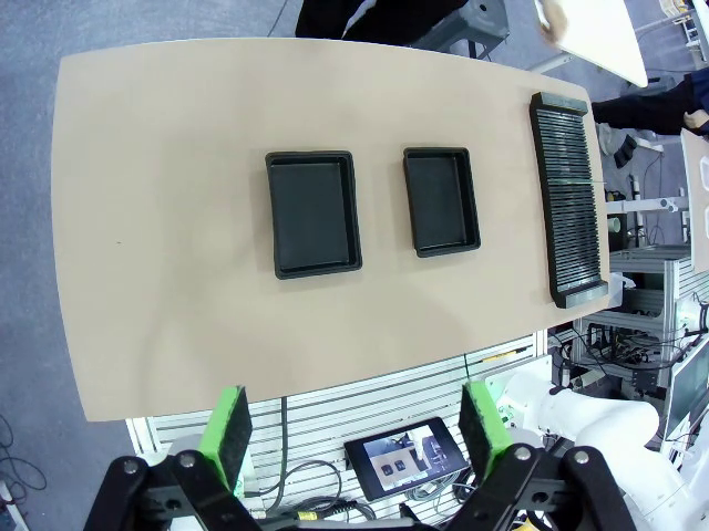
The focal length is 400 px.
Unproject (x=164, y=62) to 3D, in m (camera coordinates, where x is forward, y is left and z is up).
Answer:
(0.523, 0.301, 0.331)

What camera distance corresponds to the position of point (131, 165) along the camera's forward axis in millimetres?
520

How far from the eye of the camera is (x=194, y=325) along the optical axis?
1.864 ft

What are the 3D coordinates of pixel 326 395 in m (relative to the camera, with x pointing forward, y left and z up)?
(0.798, 0.057, -0.260)

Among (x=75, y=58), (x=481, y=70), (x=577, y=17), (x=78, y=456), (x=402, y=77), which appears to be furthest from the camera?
(x=78, y=456)

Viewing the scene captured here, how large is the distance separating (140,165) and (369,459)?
70.9 cm

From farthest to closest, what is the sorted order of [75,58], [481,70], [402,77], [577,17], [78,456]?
1. [78,456]
2. [577,17]
3. [481,70]
4. [402,77]
5. [75,58]

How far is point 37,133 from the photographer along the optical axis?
3.601 ft

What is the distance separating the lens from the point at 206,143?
56.0 centimetres

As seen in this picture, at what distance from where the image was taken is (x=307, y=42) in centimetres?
60.4

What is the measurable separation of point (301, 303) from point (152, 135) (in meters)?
0.356

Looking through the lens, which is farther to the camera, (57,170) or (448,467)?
(448,467)

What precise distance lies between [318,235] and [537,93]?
22.80 inches

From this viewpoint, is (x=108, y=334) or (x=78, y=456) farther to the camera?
(x=78, y=456)

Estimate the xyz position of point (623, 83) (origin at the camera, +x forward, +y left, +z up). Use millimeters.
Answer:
(2350, -2098, 1458)

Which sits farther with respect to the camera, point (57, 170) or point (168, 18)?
point (168, 18)

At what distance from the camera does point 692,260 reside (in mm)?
1193

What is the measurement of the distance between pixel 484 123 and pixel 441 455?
0.714 meters

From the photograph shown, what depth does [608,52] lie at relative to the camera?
0.928 metres

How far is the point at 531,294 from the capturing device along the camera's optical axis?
0.803 m

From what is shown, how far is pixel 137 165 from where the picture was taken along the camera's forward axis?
0.524 meters

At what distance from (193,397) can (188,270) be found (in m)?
0.201

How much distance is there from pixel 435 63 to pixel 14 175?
58.73 inches
